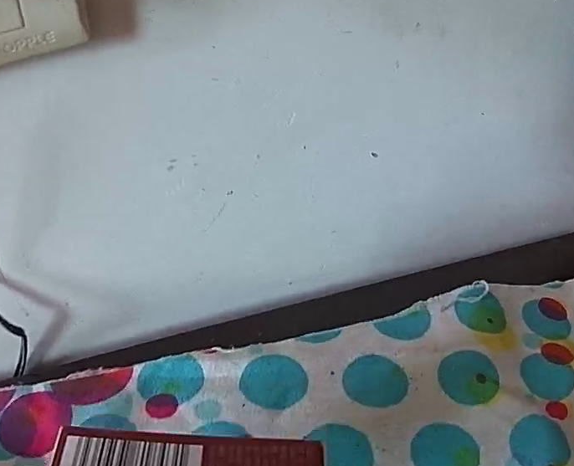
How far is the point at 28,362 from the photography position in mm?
188

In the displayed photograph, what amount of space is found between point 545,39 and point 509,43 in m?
0.023

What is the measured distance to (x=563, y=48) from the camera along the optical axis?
20.7 cm

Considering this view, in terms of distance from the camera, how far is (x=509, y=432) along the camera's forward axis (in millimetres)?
162

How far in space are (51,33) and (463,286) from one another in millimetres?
185

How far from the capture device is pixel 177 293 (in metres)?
0.200

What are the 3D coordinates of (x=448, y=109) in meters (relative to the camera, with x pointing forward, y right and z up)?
(0.203, 0.068, 0.053)

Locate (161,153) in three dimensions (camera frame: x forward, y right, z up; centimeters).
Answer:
(16.8, -4.1, 2.7)

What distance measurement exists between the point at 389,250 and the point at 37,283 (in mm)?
150

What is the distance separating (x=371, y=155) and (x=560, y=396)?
11.9 centimetres

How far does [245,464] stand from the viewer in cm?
10.1

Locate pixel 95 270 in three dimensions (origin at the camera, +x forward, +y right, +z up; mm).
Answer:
(181, -70, -13)

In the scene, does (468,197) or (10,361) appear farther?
(468,197)

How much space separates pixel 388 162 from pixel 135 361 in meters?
0.129

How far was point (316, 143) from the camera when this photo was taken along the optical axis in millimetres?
189

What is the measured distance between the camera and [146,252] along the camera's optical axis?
185 mm

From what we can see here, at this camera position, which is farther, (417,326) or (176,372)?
(417,326)

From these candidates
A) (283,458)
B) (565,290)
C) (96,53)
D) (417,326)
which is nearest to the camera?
(283,458)

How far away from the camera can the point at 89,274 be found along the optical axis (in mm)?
181

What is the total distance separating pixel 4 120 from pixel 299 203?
111mm

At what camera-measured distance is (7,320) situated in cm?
17.5

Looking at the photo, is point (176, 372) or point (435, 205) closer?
point (176, 372)

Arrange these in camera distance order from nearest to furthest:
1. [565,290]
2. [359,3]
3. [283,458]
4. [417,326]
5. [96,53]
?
[283,458]
[96,53]
[359,3]
[417,326]
[565,290]
